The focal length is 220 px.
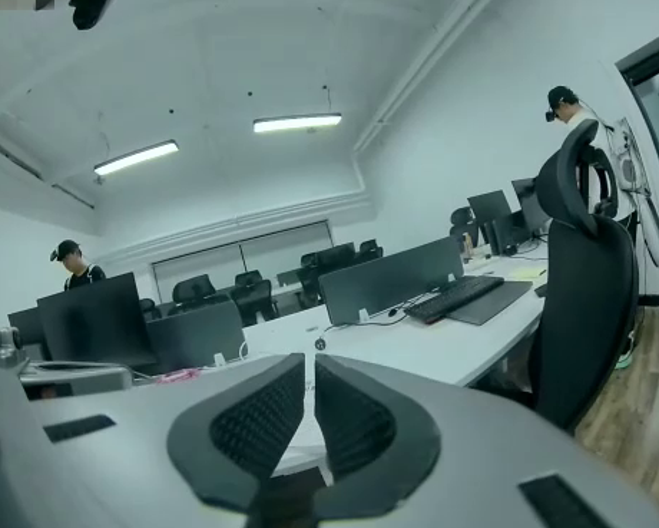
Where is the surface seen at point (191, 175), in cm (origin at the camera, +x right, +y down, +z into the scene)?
(-242.0, -153.4, 318.4)

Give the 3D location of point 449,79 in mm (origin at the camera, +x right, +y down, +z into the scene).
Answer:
(1448, -2099, 1876)

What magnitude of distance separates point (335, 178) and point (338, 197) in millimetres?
432

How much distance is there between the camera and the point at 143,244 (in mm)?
2818

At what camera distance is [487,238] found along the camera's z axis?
1372 mm

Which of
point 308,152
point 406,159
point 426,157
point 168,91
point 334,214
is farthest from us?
point 334,214

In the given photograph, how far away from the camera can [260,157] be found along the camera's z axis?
3.491 metres

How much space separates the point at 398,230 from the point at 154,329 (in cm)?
372.1

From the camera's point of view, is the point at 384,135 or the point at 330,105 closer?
the point at 330,105

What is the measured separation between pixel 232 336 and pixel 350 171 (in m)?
3.801

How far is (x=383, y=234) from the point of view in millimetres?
4248

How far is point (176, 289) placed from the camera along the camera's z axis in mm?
1421

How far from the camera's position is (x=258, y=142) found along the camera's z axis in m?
3.258

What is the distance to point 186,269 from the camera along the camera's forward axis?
3610 mm

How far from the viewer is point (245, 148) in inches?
128.85

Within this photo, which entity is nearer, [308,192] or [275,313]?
[275,313]

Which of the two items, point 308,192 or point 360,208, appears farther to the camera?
point 360,208

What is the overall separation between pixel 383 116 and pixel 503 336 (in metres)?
3.304

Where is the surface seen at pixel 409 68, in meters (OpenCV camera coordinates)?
(0.986, -2.258, 1.922)

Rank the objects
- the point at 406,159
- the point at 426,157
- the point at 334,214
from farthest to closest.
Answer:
the point at 334,214
the point at 406,159
the point at 426,157

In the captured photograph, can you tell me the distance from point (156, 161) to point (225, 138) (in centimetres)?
128.2

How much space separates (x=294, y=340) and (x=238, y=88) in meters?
2.995

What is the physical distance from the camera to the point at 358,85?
8.573 feet
